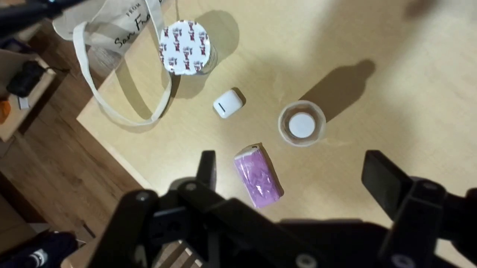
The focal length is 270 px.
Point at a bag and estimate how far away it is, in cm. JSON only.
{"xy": [111, 22], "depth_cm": 58.9}
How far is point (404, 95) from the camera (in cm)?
48.9
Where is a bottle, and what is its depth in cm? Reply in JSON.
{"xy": [302, 125], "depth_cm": 33.2}
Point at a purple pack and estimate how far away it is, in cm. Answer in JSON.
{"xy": [257, 177], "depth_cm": 53.7}
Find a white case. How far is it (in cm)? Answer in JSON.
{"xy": [228, 104], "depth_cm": 53.9}
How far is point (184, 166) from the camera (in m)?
0.59
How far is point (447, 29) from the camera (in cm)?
46.6
